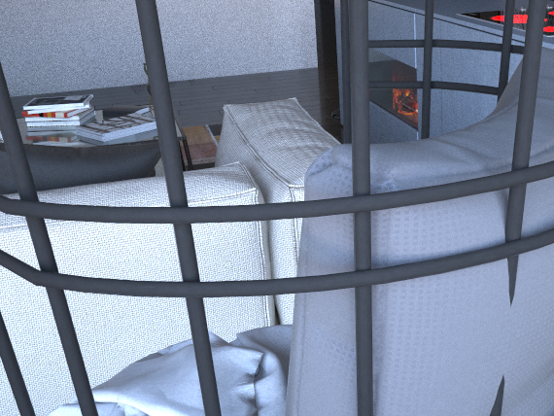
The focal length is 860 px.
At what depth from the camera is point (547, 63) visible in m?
0.92

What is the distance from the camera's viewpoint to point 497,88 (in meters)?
1.13

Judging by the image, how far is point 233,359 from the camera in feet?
3.32

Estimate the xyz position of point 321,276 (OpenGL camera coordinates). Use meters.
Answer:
(0.03, -0.05, -0.59)

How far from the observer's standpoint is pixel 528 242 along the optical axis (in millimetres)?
619

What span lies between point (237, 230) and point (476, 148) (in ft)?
4.68

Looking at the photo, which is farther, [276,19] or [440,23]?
[276,19]

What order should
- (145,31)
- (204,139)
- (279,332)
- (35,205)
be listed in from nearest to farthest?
1. (145,31)
2. (35,205)
3. (279,332)
4. (204,139)

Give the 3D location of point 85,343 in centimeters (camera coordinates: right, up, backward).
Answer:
(-44, -31, -203)

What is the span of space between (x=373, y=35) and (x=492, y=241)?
3.88 meters

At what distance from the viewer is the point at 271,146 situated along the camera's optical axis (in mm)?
2412

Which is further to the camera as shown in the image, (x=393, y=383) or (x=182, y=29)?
(x=182, y=29)

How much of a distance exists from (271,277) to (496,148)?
1.55 metres

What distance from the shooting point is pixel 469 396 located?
66 centimetres

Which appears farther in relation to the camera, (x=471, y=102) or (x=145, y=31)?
(x=471, y=102)

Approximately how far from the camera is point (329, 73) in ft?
23.0

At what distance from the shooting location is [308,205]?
1.83ft

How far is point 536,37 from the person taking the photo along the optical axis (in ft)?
1.82

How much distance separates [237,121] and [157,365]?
1821mm

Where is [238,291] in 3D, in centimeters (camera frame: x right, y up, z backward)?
(-3, -6, -59)

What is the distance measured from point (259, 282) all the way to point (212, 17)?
21.8 ft

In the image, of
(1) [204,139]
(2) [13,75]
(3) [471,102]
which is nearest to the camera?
(3) [471,102]

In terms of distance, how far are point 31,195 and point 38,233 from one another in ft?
0.10
